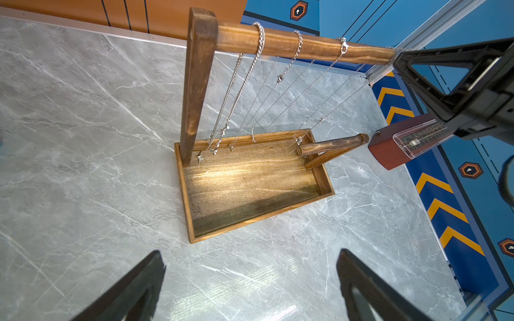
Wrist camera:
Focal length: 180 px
**Question:** How far off are the gripper fingertips from the single post @ (196, 91)? Roughly is fine. Write numbers in words.
**Answer:** one hundred thirty-two millimetres

**Question:** How far to go forward till I'm level with the jewelry display stand @ (250, 183)? Roughly is fine. Write numbers in words.
**Answer:** two hundred thirty-five millimetres

**Question:** With a tolerance of 50 millimetres, is the gripper pointed at the jewelry display stand @ (250, 183)? (Y/N)
**Answer:** N

